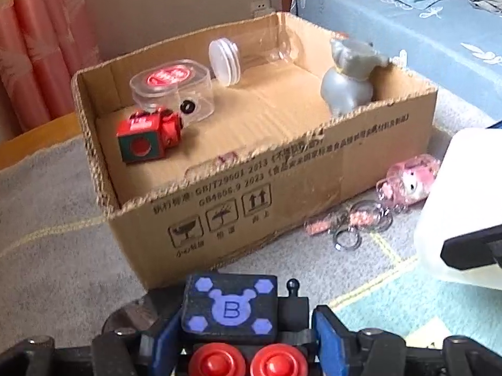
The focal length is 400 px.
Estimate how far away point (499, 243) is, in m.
0.140
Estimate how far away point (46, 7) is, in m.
0.574
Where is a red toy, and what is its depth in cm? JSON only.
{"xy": [146, 133], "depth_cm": 30.9}
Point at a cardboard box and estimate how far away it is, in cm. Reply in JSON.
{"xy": [301, 159], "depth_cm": 24.4}
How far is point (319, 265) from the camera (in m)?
0.265
